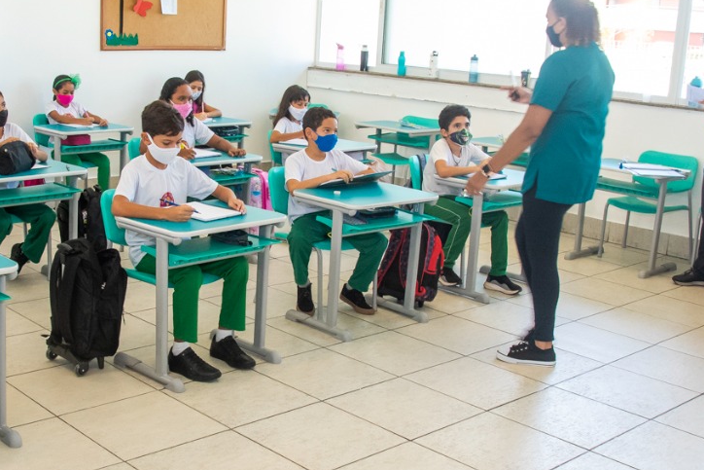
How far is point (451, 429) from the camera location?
406cm

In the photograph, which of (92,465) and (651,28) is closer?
(92,465)

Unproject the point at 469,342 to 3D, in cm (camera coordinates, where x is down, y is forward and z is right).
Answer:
(58, 523, 62)

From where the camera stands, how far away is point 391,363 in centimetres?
482

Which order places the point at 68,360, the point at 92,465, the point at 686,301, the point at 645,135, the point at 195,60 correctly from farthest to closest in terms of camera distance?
the point at 195,60
the point at 645,135
the point at 686,301
the point at 68,360
the point at 92,465

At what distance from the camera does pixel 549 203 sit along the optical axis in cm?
478

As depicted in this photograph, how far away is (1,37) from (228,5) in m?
2.40

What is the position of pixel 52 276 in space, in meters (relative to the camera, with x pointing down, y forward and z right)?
(0.19, 4.19, -1.34)

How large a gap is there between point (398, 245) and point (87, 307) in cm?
202

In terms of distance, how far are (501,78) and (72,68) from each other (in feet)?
12.3

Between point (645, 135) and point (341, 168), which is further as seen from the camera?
point (645, 135)

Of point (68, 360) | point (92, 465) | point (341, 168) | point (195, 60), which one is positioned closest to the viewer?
point (92, 465)

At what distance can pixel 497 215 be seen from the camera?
619cm

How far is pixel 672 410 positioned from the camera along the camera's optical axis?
14.7ft

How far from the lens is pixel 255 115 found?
9.75m

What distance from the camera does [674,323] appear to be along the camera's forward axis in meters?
5.84

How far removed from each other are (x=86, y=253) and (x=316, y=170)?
1563 mm

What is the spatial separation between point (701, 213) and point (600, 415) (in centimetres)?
283

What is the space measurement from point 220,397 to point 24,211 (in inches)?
81.9

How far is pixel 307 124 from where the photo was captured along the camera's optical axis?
17.1 ft

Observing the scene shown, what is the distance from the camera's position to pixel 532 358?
4.93 metres

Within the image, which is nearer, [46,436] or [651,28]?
[46,436]

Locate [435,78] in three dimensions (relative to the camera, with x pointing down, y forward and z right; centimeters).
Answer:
(-145, 910, 76)
